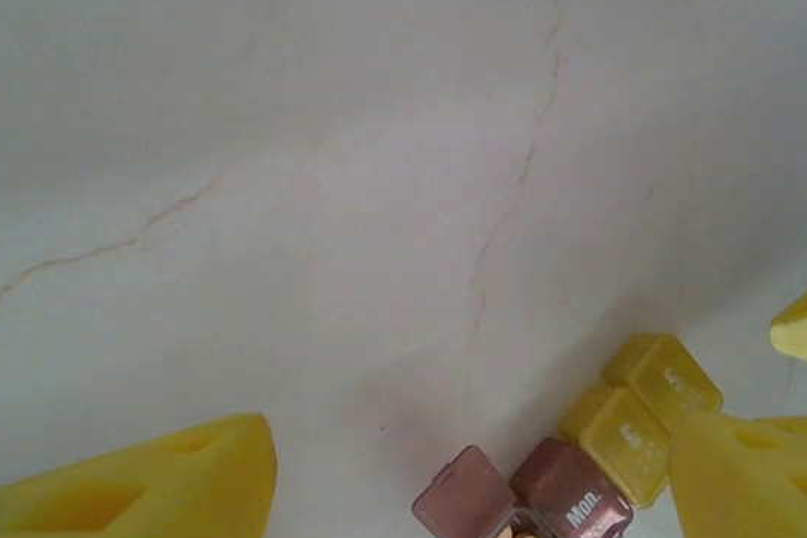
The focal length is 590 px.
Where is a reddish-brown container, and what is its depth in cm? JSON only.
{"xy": [559, 481], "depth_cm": 20.9}
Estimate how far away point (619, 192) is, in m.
0.259
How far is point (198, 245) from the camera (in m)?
0.199
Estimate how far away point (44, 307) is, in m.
0.181
